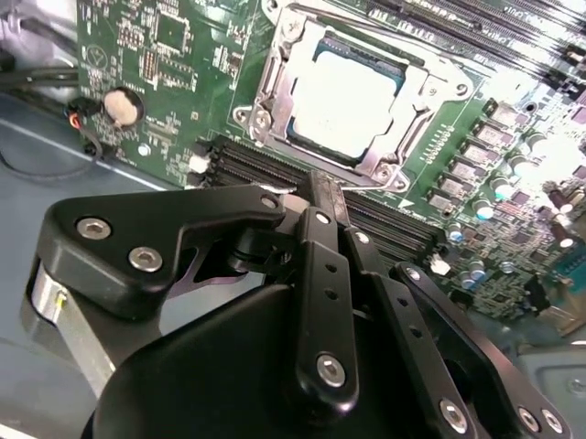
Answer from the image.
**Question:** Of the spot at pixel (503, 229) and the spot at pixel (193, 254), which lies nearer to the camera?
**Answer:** spot at pixel (193, 254)

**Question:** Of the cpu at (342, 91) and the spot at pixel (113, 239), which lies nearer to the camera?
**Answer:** spot at pixel (113, 239)

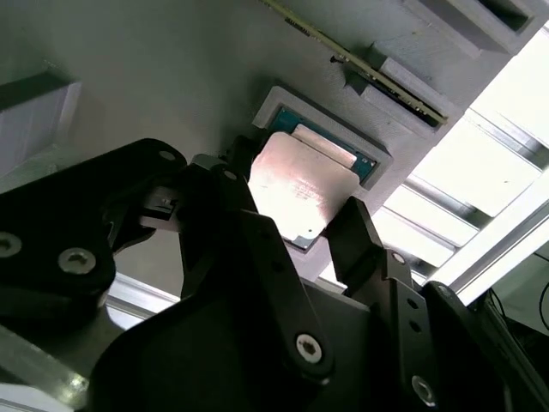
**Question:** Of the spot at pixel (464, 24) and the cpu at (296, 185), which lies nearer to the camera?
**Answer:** spot at pixel (464, 24)

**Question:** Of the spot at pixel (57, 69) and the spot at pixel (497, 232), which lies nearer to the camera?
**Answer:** spot at pixel (57, 69)

